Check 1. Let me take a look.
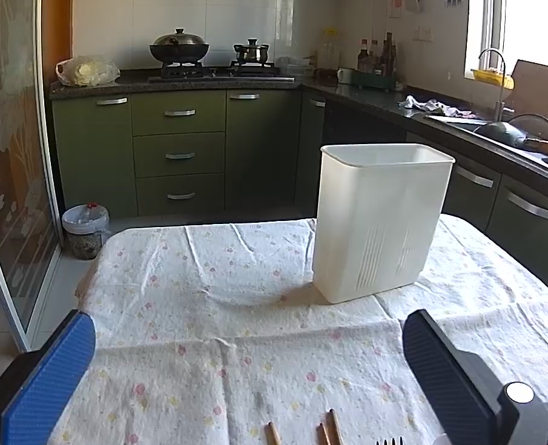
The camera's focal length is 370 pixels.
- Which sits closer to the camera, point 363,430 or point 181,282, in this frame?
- Point 363,430
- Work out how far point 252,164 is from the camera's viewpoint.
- 2017mm
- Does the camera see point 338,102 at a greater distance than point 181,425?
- Yes
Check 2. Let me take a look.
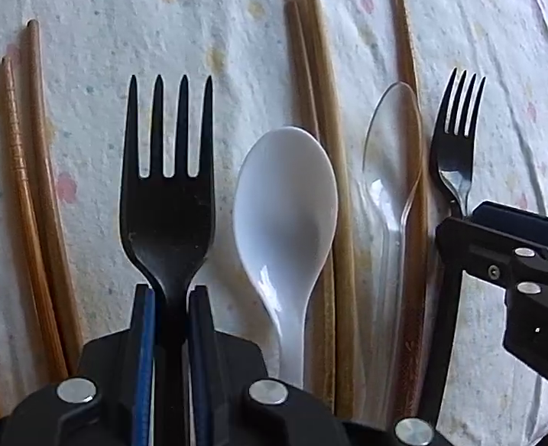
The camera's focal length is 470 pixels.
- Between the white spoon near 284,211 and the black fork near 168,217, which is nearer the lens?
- The black fork
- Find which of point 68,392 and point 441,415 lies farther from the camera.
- Point 441,415
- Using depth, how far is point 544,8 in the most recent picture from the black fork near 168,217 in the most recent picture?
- 269mm
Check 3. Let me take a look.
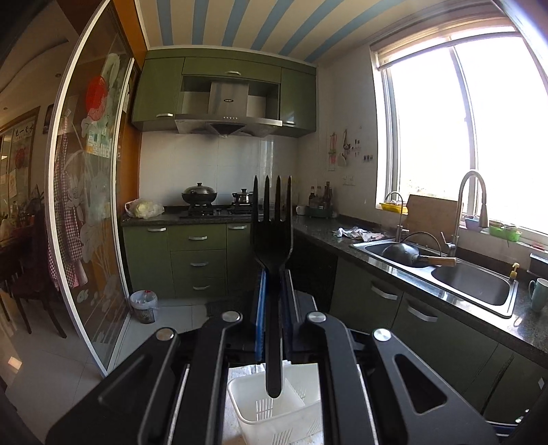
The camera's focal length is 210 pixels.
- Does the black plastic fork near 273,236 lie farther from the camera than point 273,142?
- No
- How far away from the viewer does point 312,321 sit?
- 76mm
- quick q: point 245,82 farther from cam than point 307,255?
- Yes
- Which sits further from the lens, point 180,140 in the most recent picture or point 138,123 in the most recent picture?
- Point 180,140 in the most recent picture
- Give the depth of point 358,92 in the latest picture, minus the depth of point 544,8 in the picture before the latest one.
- 1190mm
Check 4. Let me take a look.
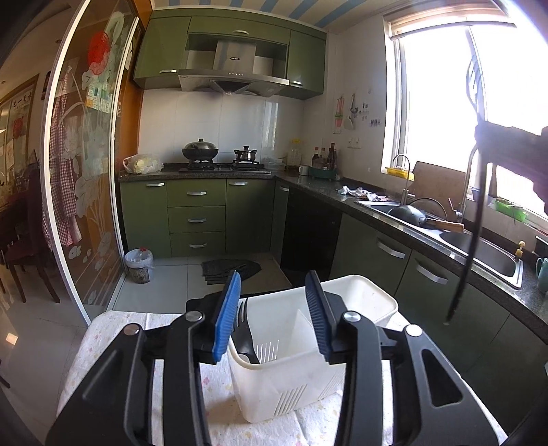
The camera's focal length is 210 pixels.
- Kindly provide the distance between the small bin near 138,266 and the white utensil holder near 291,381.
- 1628mm
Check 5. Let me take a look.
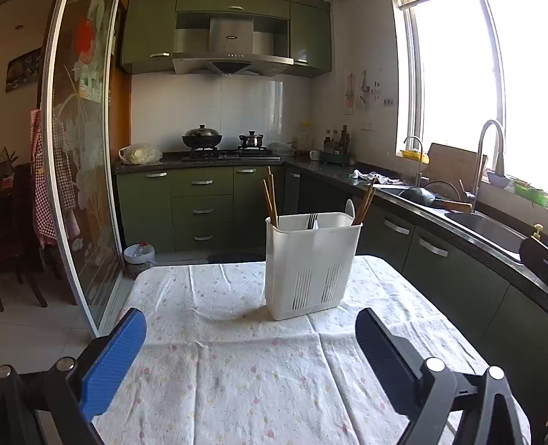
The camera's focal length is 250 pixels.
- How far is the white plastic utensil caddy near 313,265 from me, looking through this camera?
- 373mm
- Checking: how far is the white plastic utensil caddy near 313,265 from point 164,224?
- 1723mm
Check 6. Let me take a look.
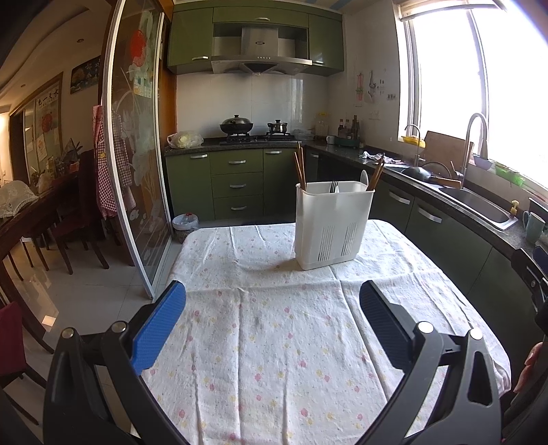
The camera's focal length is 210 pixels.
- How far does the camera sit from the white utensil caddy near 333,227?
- 373mm
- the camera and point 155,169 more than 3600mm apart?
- No
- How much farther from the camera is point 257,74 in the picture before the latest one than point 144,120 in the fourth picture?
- 533mm
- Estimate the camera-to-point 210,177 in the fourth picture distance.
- 1553mm
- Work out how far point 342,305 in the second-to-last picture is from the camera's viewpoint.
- 443mm
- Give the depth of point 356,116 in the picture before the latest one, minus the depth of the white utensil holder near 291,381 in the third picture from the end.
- 1765mm
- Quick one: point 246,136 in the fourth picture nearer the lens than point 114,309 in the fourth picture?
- No
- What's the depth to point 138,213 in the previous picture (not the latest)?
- 1736mm
